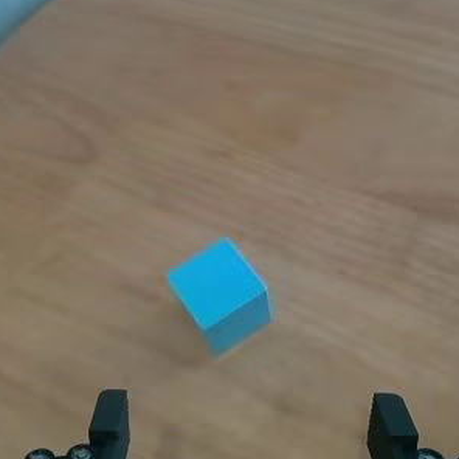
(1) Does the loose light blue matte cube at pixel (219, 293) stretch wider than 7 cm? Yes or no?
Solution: no
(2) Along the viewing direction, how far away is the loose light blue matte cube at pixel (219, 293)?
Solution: The distance from the camera to the loose light blue matte cube at pixel (219, 293) is 24.0 cm.
